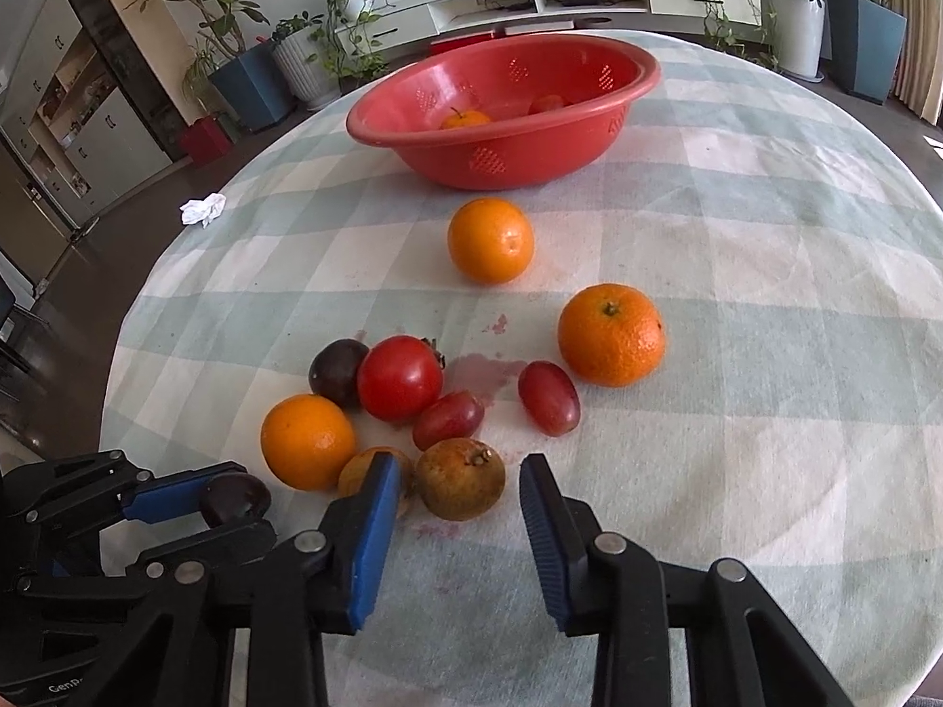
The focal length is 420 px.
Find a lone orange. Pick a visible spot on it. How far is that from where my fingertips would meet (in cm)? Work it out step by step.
Where the fingertips would meet: at (460, 475), depth ≈ 12.9 cm
Lone orange: at (491, 239), depth ≈ 16.5 cm
Ahead = object depth - fingertip depth = 16.5 - 12.9 = 3.6 cm
Right of the fingertips ≈ 1.3 cm
Down from the fingertips ≈ -8.6 cm
Distance = sqrt(ahead^2 + right^2 + down^2) = sqrt(3.6^2 + 1.3^2 + (-8.6)^2) = 9.4 cm
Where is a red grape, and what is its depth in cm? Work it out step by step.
Pixel: (448, 420)
Edges: (412, 429), (485, 407)
Size in the image = sqrt((485 - 412)^2 + (429 - 407)^2) = 76 px
Physical size ≈ 2.7 cm
Distance = focal length * physical size / size in the image = 420 * 2.7 / 76 = 14.9 cm
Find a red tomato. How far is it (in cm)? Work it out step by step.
Pixel: (400, 376)
Edges: (391, 423), (409, 335)
Size in the image = sqrt((409 - 391)^2 + (423 - 335)^2) = 90 px
Physical size ≈ 3.3 cm
Distance = focal length * physical size / size in the image = 420 * 3.3 / 90 = 15.4 cm
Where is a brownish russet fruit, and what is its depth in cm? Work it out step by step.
Pixel: (460, 478)
Edges: (415, 479), (506, 479)
Size in the image = 506 - 415 = 91 px
Physical size ≈ 2.8 cm
Distance = focal length * physical size / size in the image = 420 * 2.8 / 91 = 12.9 cm
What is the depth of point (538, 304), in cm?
17.5
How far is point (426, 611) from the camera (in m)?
0.118
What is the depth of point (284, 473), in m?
0.135
